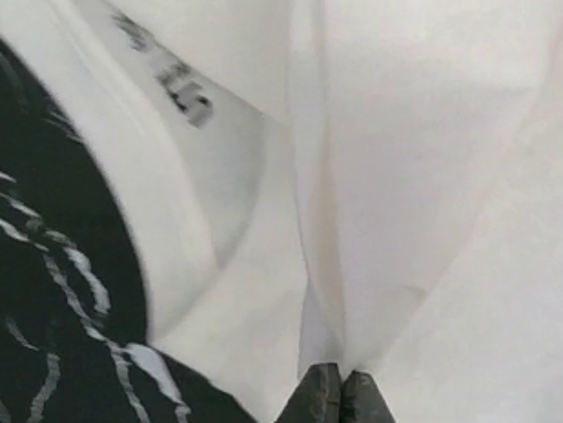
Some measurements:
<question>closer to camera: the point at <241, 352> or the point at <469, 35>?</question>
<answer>The point at <469, 35></answer>
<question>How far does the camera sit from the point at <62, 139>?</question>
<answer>About 11 inches</answer>
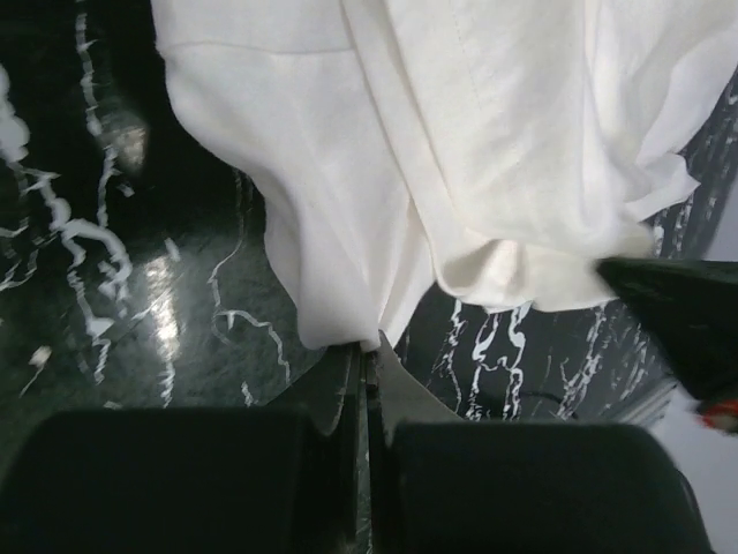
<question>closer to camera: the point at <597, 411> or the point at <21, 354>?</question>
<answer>The point at <21, 354></answer>
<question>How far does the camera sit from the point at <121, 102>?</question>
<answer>About 6 inches</answer>
